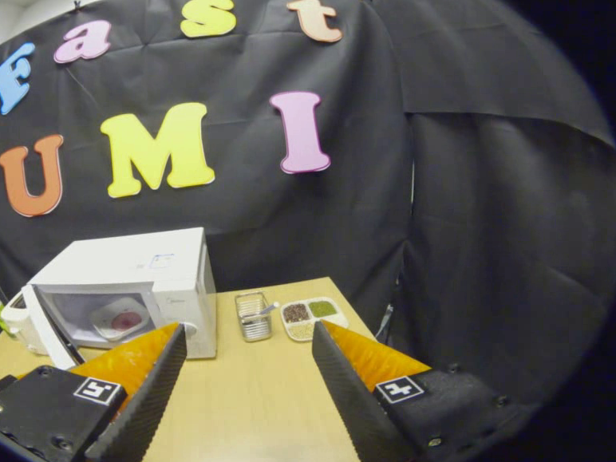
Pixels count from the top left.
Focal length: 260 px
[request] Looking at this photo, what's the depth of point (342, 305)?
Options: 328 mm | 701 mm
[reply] 701 mm
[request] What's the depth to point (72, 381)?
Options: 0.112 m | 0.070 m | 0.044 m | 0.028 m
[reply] 0.044 m
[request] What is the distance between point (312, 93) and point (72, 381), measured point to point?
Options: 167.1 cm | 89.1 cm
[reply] 89.1 cm
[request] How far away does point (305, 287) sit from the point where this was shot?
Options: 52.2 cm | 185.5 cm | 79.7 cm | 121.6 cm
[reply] 79.7 cm
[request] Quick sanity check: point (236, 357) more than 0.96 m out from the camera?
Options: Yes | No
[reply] No
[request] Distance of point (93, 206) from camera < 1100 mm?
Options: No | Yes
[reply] Yes
